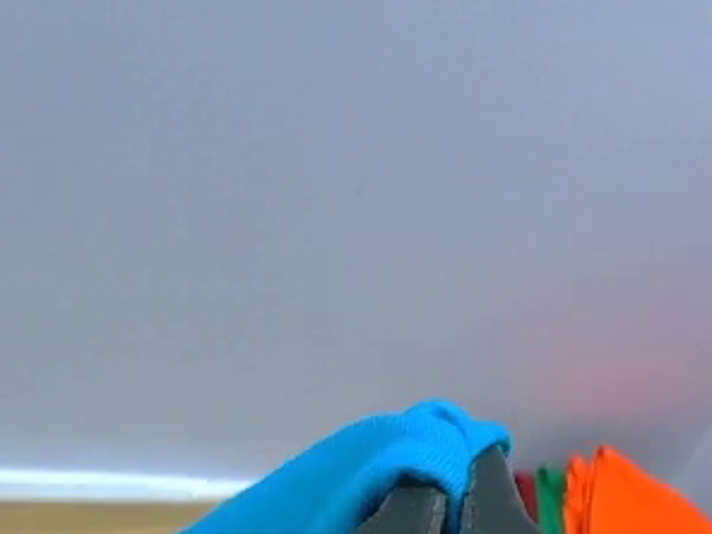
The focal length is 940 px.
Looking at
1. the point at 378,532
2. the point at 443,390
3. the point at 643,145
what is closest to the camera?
the point at 378,532

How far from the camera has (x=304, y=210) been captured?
71.2 cm

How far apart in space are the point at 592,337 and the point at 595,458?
14.5 centimetres

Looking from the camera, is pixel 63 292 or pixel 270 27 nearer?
pixel 270 27

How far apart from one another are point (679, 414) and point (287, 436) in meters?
0.446

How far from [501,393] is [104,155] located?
1.440 ft

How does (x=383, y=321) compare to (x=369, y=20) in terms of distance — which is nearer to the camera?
(x=369, y=20)

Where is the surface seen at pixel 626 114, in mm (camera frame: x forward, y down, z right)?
(729, -120, 213)

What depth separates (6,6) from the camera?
576 millimetres

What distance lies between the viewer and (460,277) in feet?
2.603

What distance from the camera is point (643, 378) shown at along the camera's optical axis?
0.948 m

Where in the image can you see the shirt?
(340, 487)

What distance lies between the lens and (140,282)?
718 millimetres

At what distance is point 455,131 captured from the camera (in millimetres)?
701

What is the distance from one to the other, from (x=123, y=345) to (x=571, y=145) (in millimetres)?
378

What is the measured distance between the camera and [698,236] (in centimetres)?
83.5

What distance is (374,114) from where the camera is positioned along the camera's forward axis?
2.219ft

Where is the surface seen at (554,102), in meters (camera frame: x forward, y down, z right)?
(0.704, -0.123, 0.149)
